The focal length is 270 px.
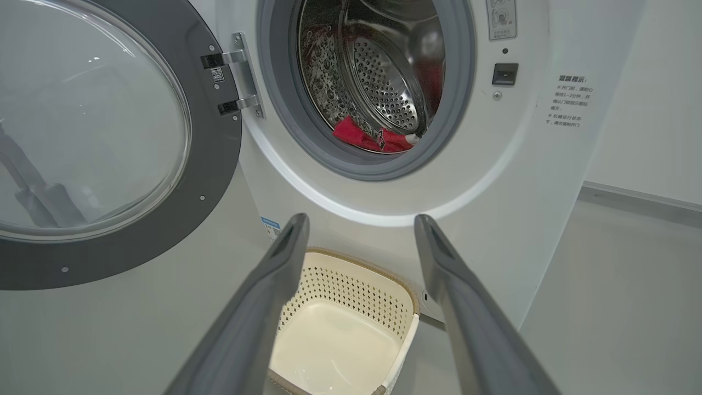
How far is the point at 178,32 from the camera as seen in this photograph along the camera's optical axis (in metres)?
0.349

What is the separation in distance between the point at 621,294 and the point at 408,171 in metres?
0.553

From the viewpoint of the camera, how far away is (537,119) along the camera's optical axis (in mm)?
248

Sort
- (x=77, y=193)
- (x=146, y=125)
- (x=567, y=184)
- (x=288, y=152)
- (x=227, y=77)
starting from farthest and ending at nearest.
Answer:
(x=288, y=152)
(x=227, y=77)
(x=146, y=125)
(x=77, y=193)
(x=567, y=184)

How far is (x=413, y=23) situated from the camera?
23.19 inches

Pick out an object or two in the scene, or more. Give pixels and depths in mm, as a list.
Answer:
- drum [383,82]: 694 mm
- hinges [241,76]: 430 mm

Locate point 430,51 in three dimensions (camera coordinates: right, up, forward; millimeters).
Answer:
(186, 326, 611)

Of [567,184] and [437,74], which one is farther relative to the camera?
[437,74]

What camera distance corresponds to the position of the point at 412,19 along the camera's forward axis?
584mm

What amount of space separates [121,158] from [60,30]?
144mm

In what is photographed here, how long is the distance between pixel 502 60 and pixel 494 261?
0.804ft

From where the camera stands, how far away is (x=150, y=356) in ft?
1.677

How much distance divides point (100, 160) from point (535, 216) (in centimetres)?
51.1

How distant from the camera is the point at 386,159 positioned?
400 mm

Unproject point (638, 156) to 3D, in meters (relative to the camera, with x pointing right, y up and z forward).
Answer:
(0.718, 0.096, 0.638)

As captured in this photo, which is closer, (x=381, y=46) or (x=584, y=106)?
(x=584, y=106)

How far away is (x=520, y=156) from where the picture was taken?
0.273 meters

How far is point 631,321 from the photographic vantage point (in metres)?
0.481
